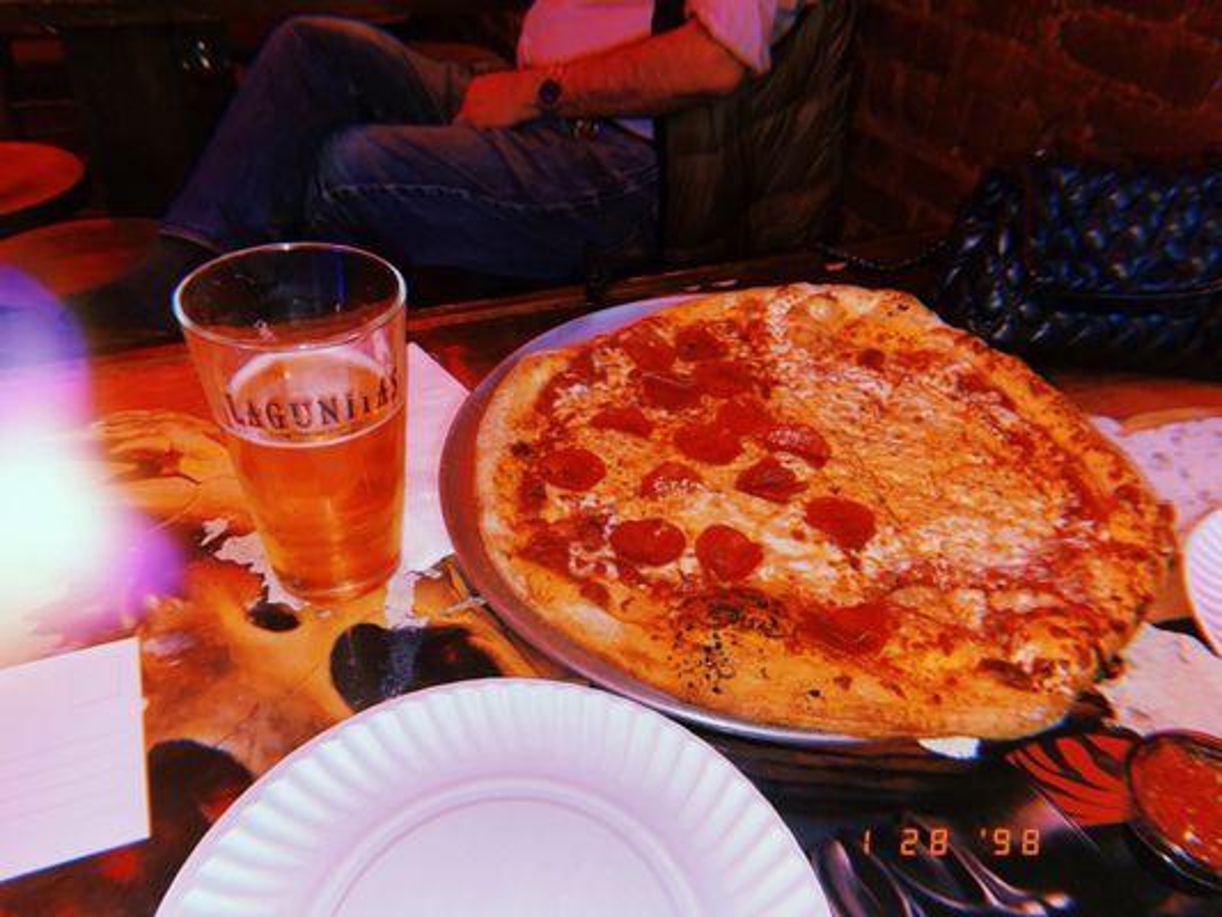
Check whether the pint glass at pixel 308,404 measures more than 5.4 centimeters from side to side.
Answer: yep
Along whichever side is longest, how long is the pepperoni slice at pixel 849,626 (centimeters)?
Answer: roughly 4.5 centimeters
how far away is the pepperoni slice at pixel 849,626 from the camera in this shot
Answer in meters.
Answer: roughly 0.545 meters
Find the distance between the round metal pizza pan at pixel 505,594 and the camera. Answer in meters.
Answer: roughly 0.529 meters
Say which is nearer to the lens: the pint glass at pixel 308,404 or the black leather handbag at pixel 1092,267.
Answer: the pint glass
